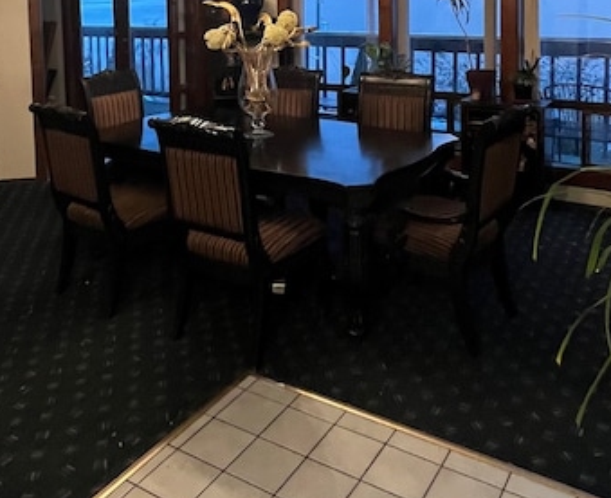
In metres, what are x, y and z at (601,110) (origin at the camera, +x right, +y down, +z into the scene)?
(2.01, -0.94, 5.52)

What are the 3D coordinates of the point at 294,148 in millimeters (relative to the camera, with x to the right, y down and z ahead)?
(-54, -485, 3874)

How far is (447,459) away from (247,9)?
4.50 metres

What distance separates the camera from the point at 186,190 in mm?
3337

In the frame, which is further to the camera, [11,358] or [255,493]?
[11,358]

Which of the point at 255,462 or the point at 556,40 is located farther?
the point at 556,40

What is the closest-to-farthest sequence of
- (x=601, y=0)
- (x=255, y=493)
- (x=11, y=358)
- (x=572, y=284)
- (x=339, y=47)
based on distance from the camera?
(x=255, y=493)
(x=11, y=358)
(x=572, y=284)
(x=601, y=0)
(x=339, y=47)

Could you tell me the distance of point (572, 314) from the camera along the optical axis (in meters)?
3.83

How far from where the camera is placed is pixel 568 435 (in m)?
2.82

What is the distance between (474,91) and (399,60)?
0.84 metres

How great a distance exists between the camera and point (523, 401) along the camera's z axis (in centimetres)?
305

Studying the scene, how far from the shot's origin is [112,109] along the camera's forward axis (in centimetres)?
474

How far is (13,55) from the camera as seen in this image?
603 centimetres

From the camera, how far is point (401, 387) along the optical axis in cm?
317

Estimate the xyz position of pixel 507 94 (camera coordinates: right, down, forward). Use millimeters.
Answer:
(1415, -1085, 5661)

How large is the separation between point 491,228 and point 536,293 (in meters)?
0.72

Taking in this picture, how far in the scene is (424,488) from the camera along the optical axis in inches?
99.8

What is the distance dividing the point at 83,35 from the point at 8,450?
5441 mm

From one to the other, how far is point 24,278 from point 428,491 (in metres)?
2.67

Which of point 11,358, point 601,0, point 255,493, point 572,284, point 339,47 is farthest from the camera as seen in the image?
point 339,47

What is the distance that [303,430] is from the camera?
285 centimetres

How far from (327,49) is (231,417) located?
4.39 m
